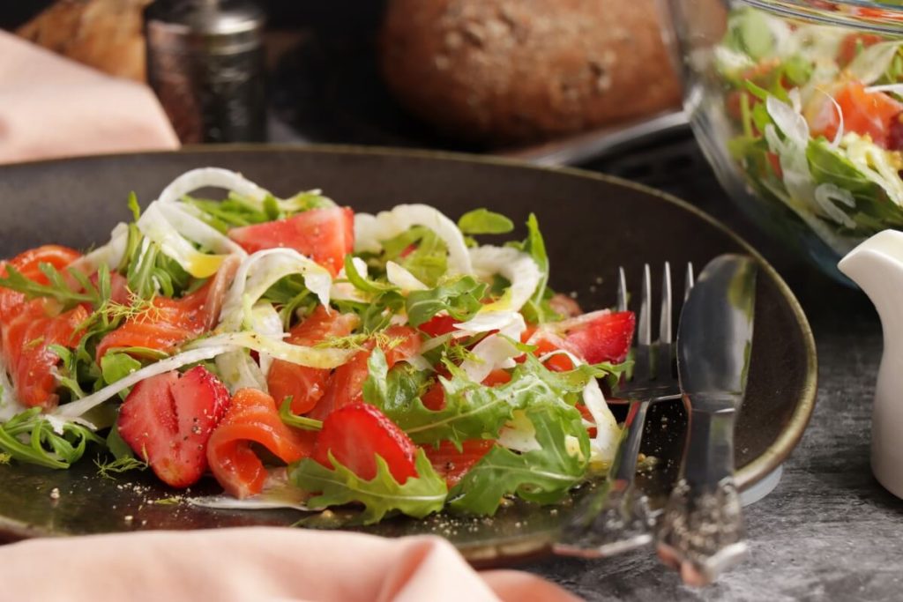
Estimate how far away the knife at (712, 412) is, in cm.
67.4
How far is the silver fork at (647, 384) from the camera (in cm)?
65.9
